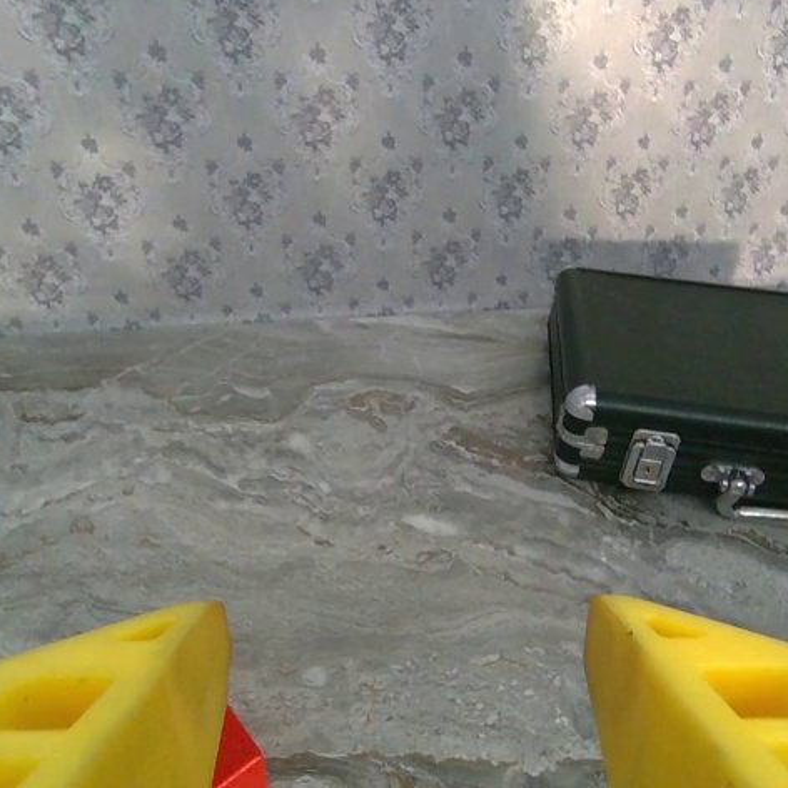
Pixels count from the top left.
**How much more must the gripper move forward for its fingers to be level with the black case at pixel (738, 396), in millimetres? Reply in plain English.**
The approach-axis offset between the TCP and the black case at pixel (738, 396) is 282 mm.

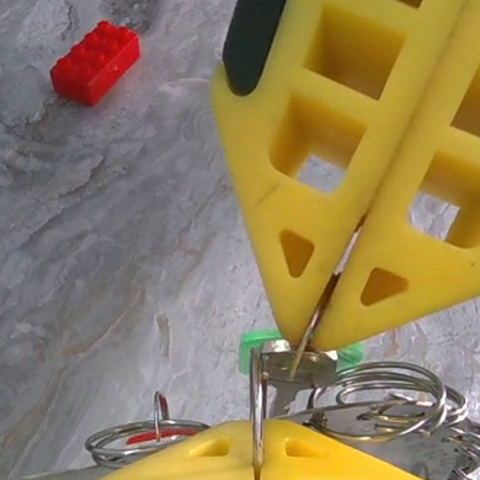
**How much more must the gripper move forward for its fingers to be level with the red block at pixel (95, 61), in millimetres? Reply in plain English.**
The approach-axis offset between the TCP and the red block at pixel (95, 61) is 330 mm.

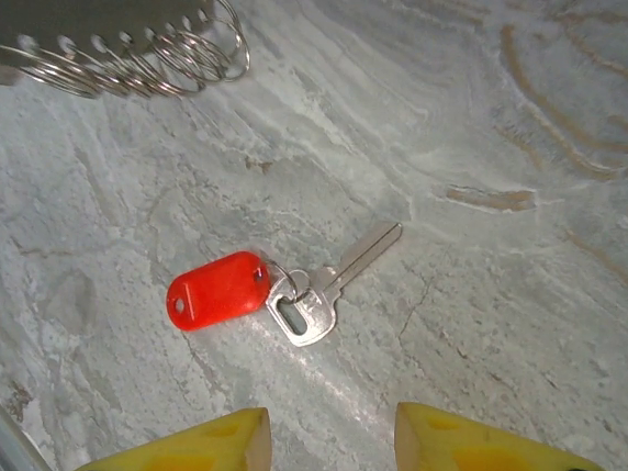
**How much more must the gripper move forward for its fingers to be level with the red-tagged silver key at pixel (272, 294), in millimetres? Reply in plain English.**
The approach-axis offset between the TCP and the red-tagged silver key at pixel (272, 294) is 62 mm.

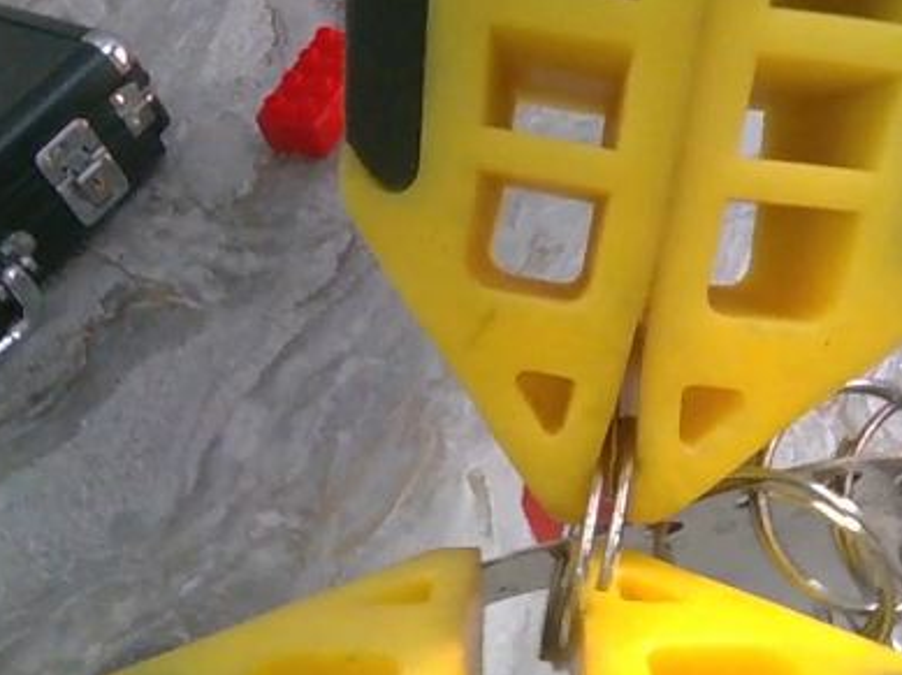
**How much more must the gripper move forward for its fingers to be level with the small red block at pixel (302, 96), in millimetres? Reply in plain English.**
The approach-axis offset between the TCP and the small red block at pixel (302, 96) is 326 mm.

